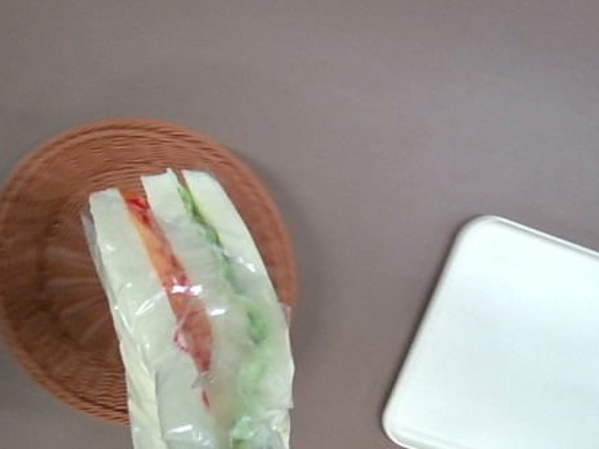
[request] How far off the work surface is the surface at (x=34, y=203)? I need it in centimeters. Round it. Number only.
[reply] 3
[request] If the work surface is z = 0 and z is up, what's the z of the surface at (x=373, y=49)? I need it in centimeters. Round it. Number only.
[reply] 0
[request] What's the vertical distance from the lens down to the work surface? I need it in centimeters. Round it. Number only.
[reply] 53
